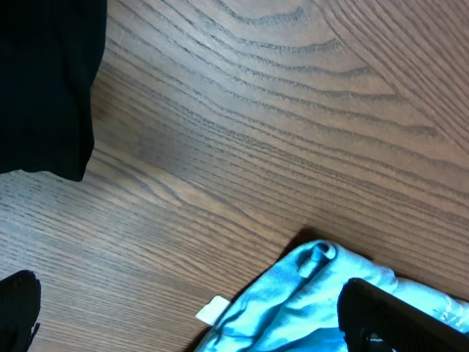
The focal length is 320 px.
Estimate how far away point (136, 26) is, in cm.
16.3
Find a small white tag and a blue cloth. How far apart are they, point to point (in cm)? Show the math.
Small white tag: pixel (208, 314), depth: about 25.6 cm
Blue cloth: pixel (280, 318), depth: about 25.2 cm
Difference in the image plane: about 5.7 cm
Depth difference = 25.6 - 25.2 = 0.4 cm
Straight-line distance = sqrt(difference in the image plane^2 + depth difference^2) = sqrt(5.7^2 + 0.4^2) = 5.7 cm
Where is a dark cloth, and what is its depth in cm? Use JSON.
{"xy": [37, 37], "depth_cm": 10.2}
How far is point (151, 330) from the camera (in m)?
0.251
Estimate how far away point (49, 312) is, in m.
0.222
